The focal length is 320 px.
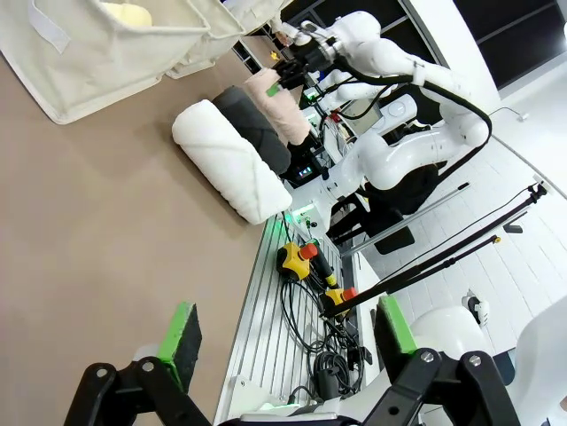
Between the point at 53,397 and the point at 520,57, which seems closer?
the point at 53,397

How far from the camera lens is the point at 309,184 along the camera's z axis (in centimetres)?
106.0

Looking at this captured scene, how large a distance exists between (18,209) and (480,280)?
250.0 centimetres

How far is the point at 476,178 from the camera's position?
2.761 m

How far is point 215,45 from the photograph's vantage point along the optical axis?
58.7cm

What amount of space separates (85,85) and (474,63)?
437.7 centimetres

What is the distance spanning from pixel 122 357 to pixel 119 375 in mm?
180

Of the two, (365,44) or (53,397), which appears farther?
(365,44)

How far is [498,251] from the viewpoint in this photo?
6.755 ft

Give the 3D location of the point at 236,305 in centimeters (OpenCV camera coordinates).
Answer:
(-6.0, 11.3, 40.2)

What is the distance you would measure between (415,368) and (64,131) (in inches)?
14.84

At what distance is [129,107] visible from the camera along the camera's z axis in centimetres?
40.7

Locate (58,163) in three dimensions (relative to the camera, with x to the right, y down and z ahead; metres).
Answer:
(-0.229, -0.055, 0.269)

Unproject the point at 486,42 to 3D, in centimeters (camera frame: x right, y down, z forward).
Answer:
(265.6, -229.0, 314.0)

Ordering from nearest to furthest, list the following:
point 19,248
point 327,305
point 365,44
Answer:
point 19,248
point 365,44
point 327,305

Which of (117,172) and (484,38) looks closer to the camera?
(117,172)

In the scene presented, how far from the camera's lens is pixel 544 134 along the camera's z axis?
2380mm

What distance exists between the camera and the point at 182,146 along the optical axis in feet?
1.489

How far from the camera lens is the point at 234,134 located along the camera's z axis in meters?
0.469

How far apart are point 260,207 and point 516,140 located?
11.140 ft

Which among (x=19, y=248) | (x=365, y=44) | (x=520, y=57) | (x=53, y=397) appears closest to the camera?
(x=53, y=397)

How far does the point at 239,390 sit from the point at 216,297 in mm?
221

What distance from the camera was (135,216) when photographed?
332 millimetres
